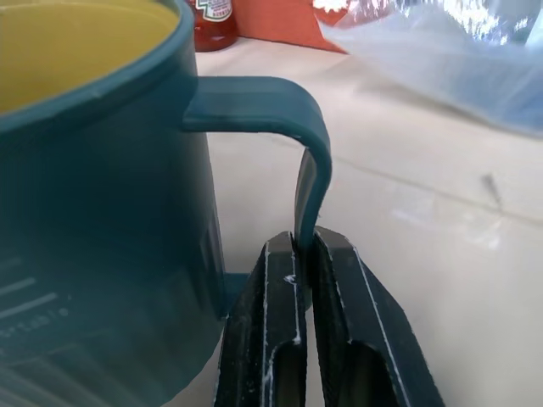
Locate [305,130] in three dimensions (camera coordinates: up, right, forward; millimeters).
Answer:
(14, 8, 65)

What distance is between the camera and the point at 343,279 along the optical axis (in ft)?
0.22

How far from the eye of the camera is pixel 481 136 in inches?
8.68

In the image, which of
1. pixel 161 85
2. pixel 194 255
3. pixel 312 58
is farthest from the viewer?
pixel 312 58

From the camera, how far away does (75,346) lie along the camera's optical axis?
2.88 inches

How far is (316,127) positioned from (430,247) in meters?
0.12

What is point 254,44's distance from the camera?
37.9 cm

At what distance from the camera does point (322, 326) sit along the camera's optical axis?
7.0cm

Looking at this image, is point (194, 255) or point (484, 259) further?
point (484, 259)

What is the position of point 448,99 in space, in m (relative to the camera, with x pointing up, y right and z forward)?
(0.073, 0.128, 0.234)

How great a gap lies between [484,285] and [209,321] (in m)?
0.12

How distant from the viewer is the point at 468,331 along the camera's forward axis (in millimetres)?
124

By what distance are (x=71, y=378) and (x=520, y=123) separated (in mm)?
278

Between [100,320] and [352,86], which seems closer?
[100,320]

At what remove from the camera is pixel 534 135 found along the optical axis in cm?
21.9

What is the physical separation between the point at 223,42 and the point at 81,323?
36.8 cm

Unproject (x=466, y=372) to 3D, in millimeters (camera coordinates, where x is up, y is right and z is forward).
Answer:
(-58, 68, 112)

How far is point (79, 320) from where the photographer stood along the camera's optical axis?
0.228 feet

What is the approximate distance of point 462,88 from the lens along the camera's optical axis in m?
0.24

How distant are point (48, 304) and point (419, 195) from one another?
17.2cm

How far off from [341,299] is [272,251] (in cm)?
2.1

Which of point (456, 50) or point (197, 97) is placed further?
point (456, 50)

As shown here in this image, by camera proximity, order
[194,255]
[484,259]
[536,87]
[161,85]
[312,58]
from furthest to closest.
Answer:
[312,58]
[536,87]
[484,259]
[194,255]
[161,85]
